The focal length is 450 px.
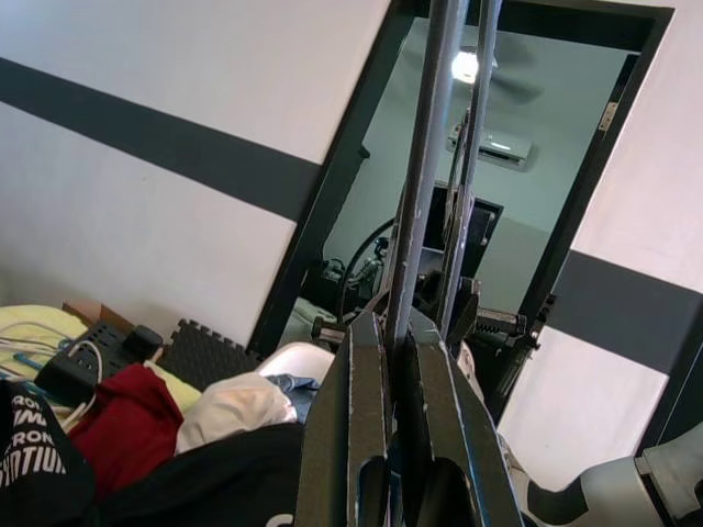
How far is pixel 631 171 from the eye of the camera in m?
1.210

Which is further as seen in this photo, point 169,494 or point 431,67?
point 169,494

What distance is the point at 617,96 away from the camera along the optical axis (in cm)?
130.9

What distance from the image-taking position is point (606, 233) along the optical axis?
1.204 metres

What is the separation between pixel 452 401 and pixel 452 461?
0.034 ft

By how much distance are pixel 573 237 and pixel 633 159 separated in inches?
10.44

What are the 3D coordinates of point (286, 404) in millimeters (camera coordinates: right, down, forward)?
(-93, 192, 597)

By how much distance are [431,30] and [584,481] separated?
13.75 inches

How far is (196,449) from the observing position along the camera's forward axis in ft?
1.606

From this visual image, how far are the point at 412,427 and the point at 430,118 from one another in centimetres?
5.0

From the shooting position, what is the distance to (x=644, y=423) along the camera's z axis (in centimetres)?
114.9

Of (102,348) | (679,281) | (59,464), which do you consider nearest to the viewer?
(59,464)

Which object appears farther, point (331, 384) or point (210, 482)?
point (210, 482)

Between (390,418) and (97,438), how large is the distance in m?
0.549

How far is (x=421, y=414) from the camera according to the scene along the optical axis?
71mm

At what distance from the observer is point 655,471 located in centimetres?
30.7

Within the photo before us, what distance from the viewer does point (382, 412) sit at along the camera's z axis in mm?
70

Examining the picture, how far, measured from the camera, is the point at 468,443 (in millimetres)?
66

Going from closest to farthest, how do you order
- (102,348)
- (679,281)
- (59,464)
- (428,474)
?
(428,474), (59,464), (102,348), (679,281)

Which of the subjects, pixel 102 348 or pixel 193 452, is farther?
pixel 102 348

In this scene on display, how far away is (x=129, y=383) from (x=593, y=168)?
123.6 centimetres

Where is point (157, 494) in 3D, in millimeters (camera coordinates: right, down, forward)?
(-192, 226, 430)

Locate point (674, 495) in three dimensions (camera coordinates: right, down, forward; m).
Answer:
(0.210, 0.154, 0.292)
